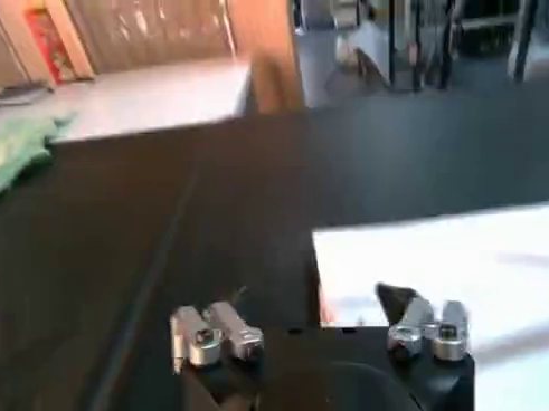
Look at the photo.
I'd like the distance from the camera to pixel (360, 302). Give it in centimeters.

The camera is 28.2 centimeters from pixel (360, 302).

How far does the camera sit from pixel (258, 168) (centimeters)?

Approximately 50.1 centimeters.

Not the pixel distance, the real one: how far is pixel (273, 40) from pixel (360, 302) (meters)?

Approximately 0.964 meters.

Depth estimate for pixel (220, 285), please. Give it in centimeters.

That's 33.0 centimeters.

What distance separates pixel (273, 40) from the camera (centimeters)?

106.9 centimeters, roughly.

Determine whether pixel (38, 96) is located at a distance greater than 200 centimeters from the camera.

No.

